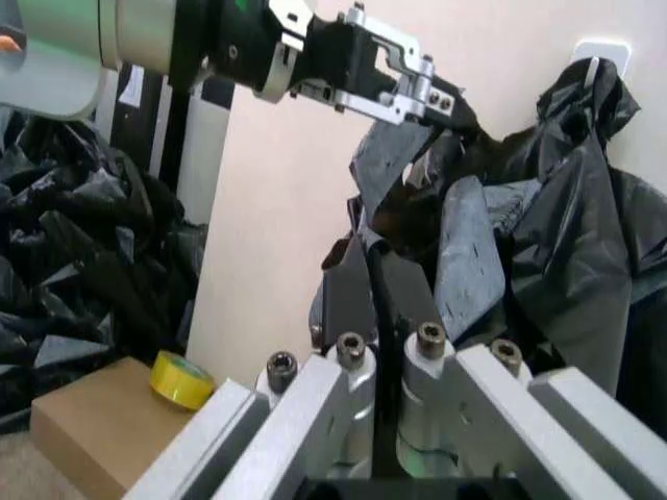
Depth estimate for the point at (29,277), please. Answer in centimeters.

Estimated at 62.1 cm.

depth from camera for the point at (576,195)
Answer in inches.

About 10.6 in from the camera.

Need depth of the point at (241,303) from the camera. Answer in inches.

Close to 26.9 in.

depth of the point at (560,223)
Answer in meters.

Its depth is about 0.272 m.

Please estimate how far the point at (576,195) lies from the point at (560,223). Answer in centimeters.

roughly 2.1 cm

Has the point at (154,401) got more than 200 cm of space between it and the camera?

no

